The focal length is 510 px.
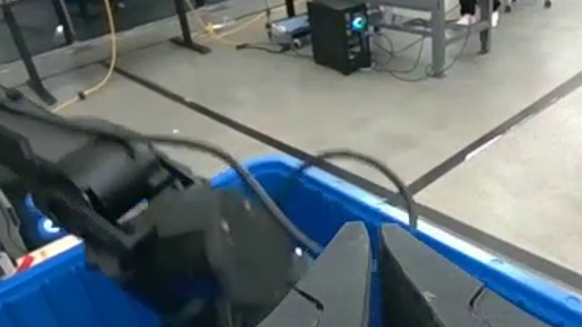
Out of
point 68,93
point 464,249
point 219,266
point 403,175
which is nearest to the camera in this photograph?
point 219,266

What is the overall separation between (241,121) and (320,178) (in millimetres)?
2849

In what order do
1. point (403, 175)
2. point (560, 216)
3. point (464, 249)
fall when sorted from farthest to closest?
point (403, 175)
point (560, 216)
point (464, 249)

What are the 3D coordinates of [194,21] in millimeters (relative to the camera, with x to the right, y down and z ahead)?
(-981, -1465, 5364)

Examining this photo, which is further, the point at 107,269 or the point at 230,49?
the point at 230,49

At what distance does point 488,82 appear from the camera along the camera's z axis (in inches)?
132.30

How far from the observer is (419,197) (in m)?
2.385

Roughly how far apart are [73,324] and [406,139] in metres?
2.512

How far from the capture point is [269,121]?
332.5 centimetres

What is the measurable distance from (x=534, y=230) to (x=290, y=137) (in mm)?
1507

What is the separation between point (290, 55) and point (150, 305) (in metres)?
4.123

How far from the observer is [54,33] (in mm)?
4902

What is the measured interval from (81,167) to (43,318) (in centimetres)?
23.5

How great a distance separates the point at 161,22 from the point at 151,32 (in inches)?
6.12

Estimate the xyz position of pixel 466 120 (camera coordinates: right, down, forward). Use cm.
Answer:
(104.2, -25.7, 296.9)

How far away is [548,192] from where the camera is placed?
2257 mm

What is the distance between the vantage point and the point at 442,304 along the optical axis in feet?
0.225

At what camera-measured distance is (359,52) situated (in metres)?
3.768

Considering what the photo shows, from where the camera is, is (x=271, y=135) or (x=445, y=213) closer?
(x=445, y=213)

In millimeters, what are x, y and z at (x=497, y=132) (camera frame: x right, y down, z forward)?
(1157, -171, 2781)

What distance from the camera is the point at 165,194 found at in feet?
1.204

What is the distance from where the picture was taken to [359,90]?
3.552 m

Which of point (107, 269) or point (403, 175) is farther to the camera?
point (403, 175)
